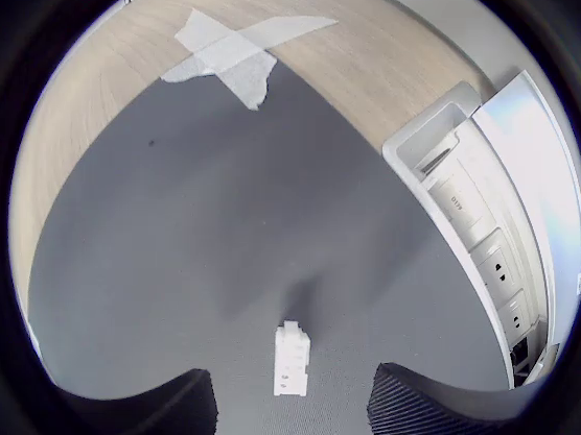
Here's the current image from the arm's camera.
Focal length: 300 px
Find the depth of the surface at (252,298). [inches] Around 4.6 inches.
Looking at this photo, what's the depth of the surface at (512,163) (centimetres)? Looks like 14.3 centimetres.
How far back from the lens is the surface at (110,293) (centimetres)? 11.2 centimetres.
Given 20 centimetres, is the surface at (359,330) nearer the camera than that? yes
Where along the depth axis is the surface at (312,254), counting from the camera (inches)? Depth: 4.7 inches.
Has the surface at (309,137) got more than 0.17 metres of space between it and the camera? no
